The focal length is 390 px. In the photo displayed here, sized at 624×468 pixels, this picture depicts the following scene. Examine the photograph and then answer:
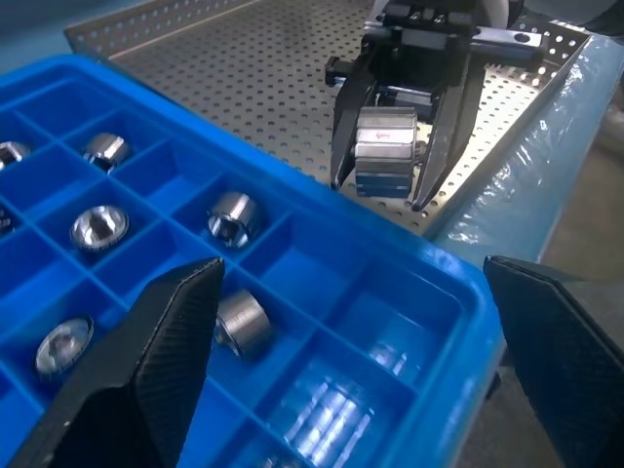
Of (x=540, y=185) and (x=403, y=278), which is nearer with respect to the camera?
(x=403, y=278)

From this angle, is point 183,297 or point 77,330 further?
point 77,330

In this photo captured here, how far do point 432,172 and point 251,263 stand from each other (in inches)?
4.59

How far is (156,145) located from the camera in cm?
26.3

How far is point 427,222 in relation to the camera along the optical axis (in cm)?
26.6

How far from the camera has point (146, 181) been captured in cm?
26.9

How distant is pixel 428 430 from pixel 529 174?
0.252 metres

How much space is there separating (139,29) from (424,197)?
0.443 meters

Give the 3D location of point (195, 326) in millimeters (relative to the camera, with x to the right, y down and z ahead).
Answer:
(-25, 19, 81)

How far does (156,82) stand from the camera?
1.301ft

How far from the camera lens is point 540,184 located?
1.009 ft

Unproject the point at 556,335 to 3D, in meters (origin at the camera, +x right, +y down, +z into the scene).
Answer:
(0.046, 0.018, 0.071)

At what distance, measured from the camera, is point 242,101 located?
376 millimetres

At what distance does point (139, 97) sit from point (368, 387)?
0.245 metres

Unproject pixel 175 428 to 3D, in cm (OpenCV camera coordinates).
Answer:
(-2.5, 3.5, 7.0)

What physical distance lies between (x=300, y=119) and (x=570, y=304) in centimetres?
32.3

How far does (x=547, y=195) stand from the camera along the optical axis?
300 millimetres

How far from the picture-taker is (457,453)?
6.23 inches

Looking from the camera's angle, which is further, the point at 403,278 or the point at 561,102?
the point at 561,102

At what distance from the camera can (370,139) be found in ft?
0.500

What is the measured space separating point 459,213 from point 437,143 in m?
0.150

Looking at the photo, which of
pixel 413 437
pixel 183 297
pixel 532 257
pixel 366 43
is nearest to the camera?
pixel 183 297

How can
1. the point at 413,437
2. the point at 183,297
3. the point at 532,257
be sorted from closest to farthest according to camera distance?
the point at 183,297, the point at 413,437, the point at 532,257
